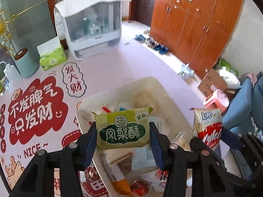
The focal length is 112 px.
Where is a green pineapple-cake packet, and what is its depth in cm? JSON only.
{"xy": [122, 129], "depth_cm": 10.3}
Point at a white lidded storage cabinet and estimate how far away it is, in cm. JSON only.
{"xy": [89, 27], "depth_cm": 38.7}
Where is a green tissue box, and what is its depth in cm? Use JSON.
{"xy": [52, 57], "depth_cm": 42.8}
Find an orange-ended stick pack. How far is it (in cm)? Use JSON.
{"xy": [118, 179], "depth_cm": 20.7}
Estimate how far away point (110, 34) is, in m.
0.438
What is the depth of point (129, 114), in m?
0.109
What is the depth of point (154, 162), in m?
0.219
